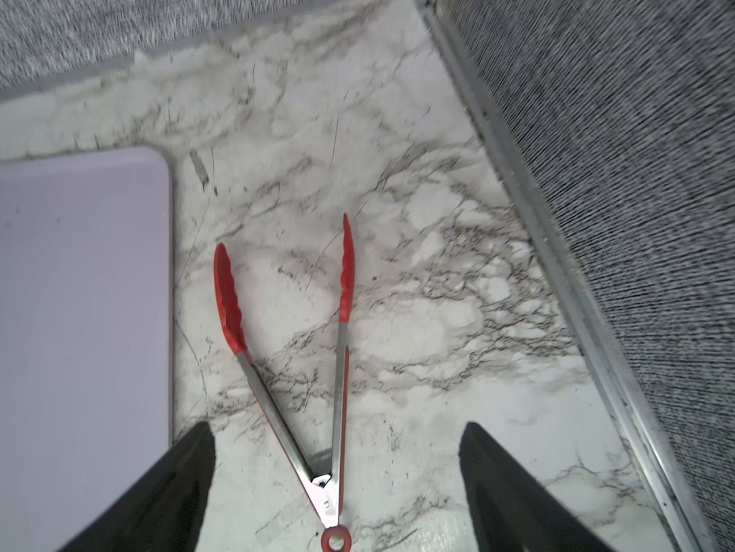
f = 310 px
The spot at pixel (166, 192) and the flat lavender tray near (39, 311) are 153 millimeters apart.
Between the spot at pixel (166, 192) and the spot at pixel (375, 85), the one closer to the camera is the spot at pixel (166, 192).
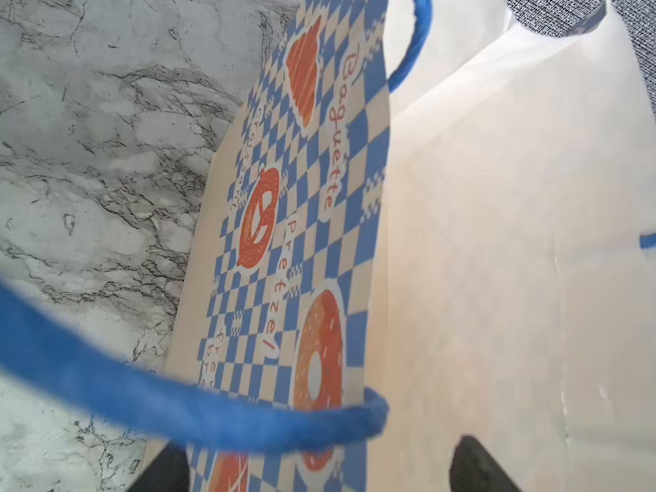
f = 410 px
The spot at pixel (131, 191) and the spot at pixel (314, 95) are 244 millimeters apart.
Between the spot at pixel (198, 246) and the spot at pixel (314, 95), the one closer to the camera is the spot at pixel (314, 95).
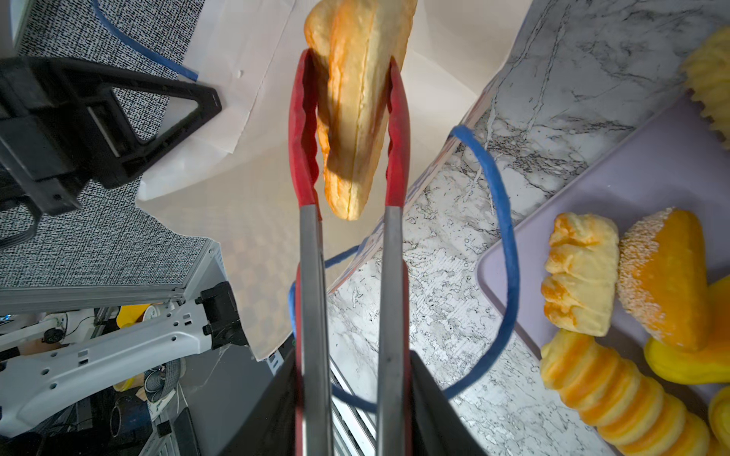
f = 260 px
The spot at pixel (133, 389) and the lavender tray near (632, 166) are 1091 millimeters apart.
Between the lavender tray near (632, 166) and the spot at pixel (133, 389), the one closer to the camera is the lavender tray near (632, 166).
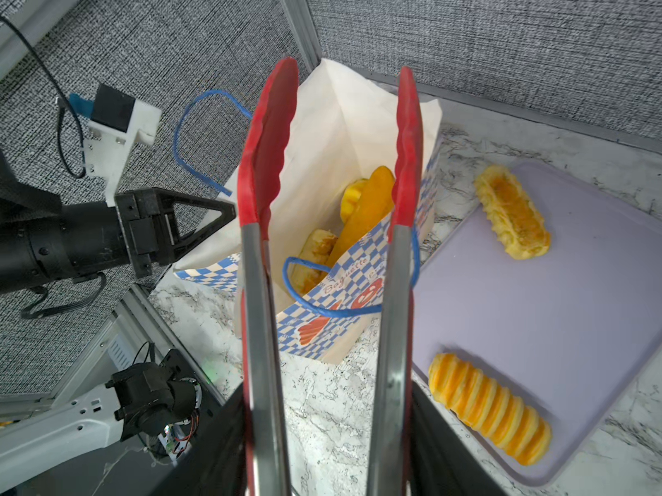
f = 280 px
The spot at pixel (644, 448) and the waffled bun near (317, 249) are 444 millimeters apart.
